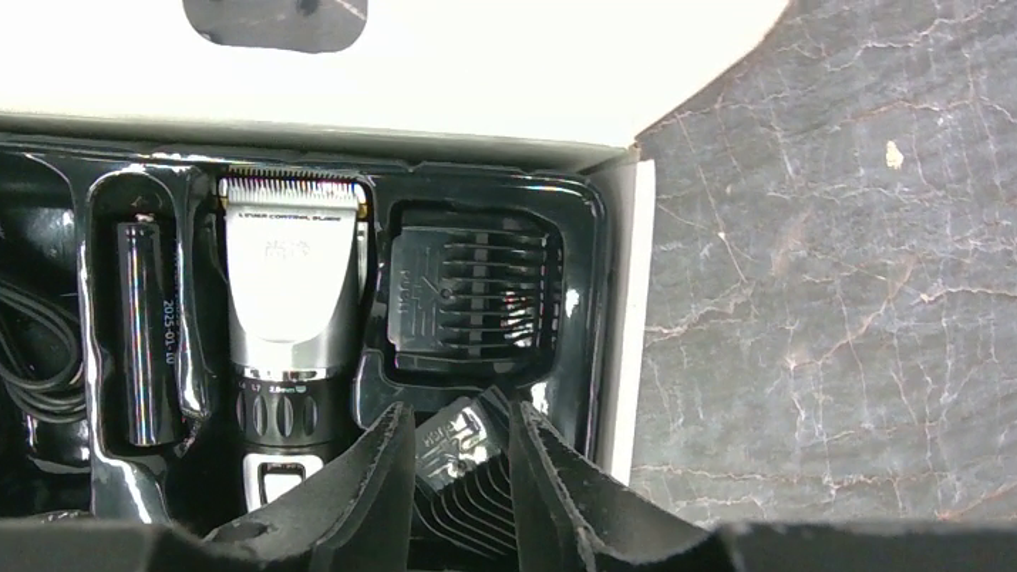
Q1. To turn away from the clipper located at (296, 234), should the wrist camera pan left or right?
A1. right

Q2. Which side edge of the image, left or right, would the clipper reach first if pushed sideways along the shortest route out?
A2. left

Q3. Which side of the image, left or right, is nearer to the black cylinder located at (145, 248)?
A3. left

